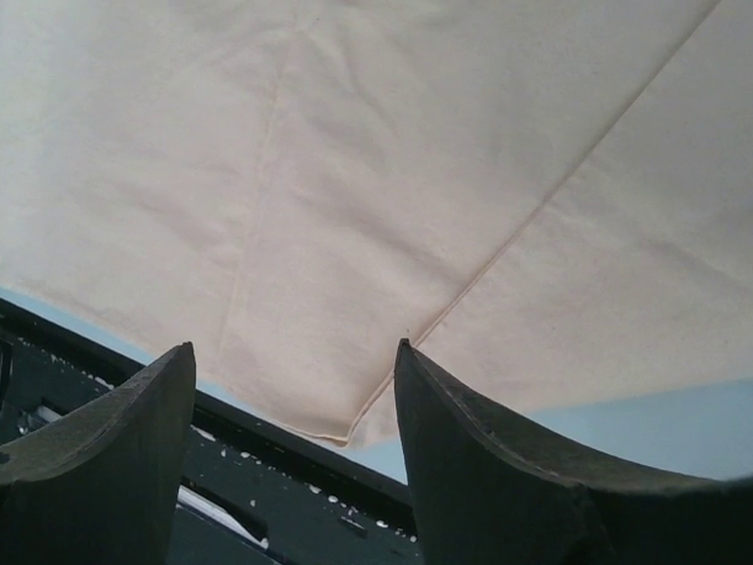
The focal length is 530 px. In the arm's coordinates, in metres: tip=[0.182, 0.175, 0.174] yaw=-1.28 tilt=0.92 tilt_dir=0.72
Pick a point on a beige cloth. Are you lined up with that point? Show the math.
Beige cloth: at (292, 184)
Spot straight below the gripper: (435, 305)
Error right in the picture: about -0.088 m
Error up in the picture: about 0.070 m
Picture right, in the arm's axes = (cos(yaw), sin(yaw)) = (cos(-1.28), sin(-1.28)) = (0.287, -0.958)
Picture up, in the arm's axes = (-sin(yaw), cos(yaw)) = (0.958, 0.287)
Move = error right * picture right + error up * picture up = -0.088 * (0.287, -0.958) + 0.070 * (0.958, 0.287) = (0.042, 0.104) m
New position = tip + move = (0.182, 0.175) + (0.042, 0.104) = (0.224, 0.279) m
Distance to move = sqrt(0.042^2 + 0.104^2) = 0.112 m
Lined up (within 0.02 m)? 0.112 >= 0.02, so no
